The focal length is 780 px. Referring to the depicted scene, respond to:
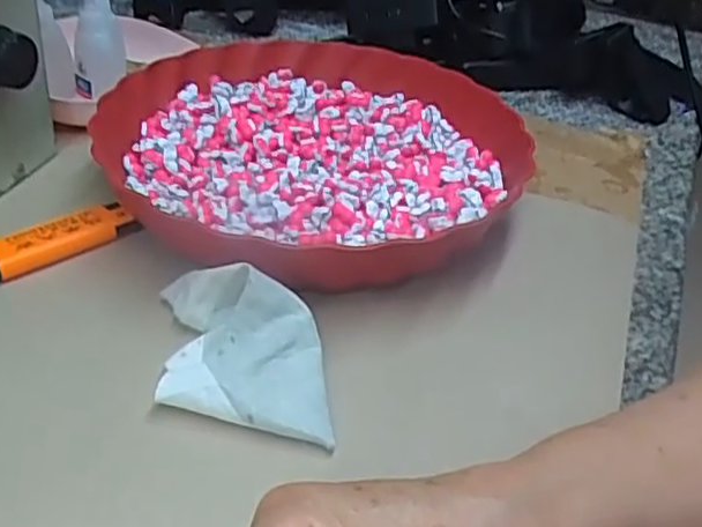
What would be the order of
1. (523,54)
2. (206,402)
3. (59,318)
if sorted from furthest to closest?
(523,54)
(59,318)
(206,402)

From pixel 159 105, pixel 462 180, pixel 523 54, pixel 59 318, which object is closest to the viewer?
pixel 59 318

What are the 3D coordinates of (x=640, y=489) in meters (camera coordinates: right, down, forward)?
(0.093, 0.072, 0.250)

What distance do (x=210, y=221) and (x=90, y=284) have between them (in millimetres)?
70

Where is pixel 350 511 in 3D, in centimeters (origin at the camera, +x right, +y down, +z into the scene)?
(0.0, 6.9, 21.6)

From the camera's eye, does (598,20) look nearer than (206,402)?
No

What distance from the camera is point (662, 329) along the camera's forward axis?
42.0 cm

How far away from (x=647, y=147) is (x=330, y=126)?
251 mm

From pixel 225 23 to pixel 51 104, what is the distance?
277 millimetres

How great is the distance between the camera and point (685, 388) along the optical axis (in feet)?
0.969

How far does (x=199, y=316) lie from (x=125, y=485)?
87 mm

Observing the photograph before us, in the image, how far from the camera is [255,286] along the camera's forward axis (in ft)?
1.136

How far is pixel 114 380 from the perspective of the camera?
0.342 metres

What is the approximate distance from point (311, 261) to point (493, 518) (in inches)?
6.56

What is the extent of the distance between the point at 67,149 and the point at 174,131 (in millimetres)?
72

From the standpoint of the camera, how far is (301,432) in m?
0.318

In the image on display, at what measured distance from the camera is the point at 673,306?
17.25 inches

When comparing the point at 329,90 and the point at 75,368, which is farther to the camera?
the point at 329,90

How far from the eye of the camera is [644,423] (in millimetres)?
274

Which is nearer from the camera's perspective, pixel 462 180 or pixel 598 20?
pixel 462 180

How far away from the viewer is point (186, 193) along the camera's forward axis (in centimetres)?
43.6

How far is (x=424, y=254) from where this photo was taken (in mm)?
369

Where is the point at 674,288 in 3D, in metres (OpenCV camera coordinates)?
(0.189, 0.014, 0.453)
